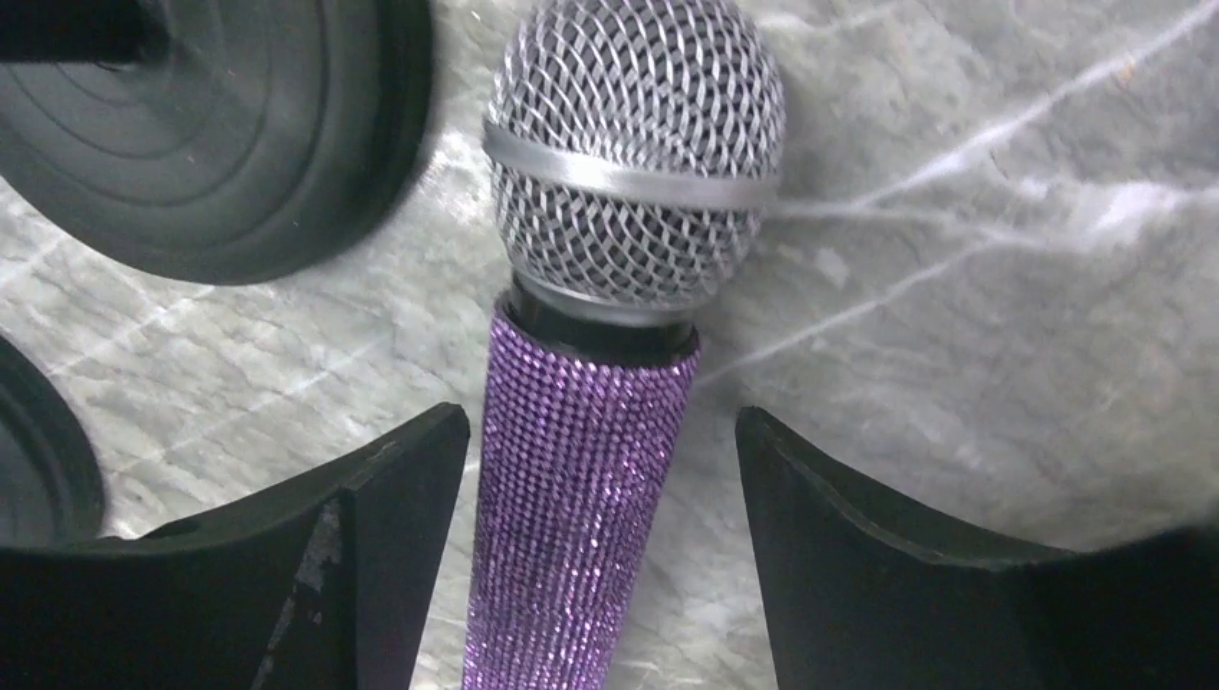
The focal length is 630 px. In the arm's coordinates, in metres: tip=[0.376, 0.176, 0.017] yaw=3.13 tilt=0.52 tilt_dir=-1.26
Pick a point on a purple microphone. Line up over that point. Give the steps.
Purple microphone: pixel (633, 128)
Going straight down, the gripper lands at: (596, 420)
Error right in the picture ≈ 0.014 m
Error up in the picture ≈ 0.067 m
Picture right, in the arm's axes = (cos(yaw), sin(yaw)) = (cos(3.13), sin(3.13)) = (-1.000, 0.012)
Picture up, in the arm's axes = (-sin(yaw), cos(yaw)) = (-0.012, -1.000)
Move = error right × picture right + error up × picture up = 0.014 × (-1.000, 0.012) + 0.067 × (-0.012, -1.000) = (-0.015, -0.067) m
New position = tip + move = (0.376, 0.176) + (-0.015, -0.067) = (0.361, 0.109) m
Distance to move = √((-0.015)² + (-0.067)²) = 0.069 m
Lined up before the move (within 0.02 m)? 0.069 ≥ 0.02, so no
